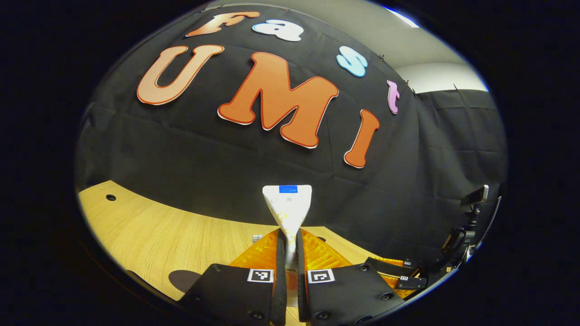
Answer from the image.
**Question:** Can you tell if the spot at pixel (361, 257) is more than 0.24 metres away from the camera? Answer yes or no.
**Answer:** yes

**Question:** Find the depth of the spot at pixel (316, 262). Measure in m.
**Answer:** In this image, the depth of the spot at pixel (316, 262) is roughly 0.076 metres.

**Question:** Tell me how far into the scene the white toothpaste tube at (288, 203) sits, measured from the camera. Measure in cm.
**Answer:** The distance between the lens and the white toothpaste tube at (288, 203) is 12.9 centimetres.

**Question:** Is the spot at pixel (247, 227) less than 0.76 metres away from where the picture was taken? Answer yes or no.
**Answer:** yes

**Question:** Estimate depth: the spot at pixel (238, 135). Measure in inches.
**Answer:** From the viewpoint of this photo, the spot at pixel (238, 135) is 16.7 inches away.

